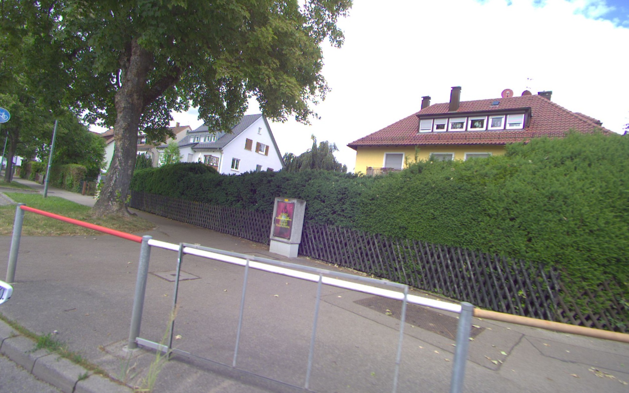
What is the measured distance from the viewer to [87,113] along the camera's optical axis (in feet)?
48.0

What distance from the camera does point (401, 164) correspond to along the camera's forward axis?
75.5 feet

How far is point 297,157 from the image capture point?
47717 millimetres

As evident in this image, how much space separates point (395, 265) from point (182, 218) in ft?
31.3

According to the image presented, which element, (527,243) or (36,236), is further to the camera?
(36,236)

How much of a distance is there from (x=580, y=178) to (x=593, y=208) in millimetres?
501

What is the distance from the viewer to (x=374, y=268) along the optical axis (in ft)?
23.0

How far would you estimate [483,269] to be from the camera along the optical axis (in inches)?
221

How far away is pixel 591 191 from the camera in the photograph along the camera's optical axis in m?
4.91

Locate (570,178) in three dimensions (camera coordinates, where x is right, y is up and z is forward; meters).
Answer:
(4.06, 0.41, 5.16)

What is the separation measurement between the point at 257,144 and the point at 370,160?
20.6 meters

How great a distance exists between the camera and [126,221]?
371 inches

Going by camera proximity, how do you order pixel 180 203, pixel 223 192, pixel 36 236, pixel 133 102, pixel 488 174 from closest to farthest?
pixel 488 174 < pixel 36 236 < pixel 133 102 < pixel 223 192 < pixel 180 203

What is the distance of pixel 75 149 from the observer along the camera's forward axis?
96.3 feet

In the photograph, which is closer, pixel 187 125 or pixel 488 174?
pixel 488 174

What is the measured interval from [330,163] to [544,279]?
140 ft

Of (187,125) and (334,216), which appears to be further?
(187,125)

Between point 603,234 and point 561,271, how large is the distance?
79 centimetres

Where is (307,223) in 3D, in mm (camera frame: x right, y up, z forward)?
(-229, -466, 8579)

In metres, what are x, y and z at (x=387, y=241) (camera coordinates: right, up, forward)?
(1.54, -0.75, 6.93)

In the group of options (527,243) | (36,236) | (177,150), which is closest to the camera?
(527,243)

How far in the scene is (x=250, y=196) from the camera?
10.6m

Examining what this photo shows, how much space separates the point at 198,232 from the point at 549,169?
940 cm
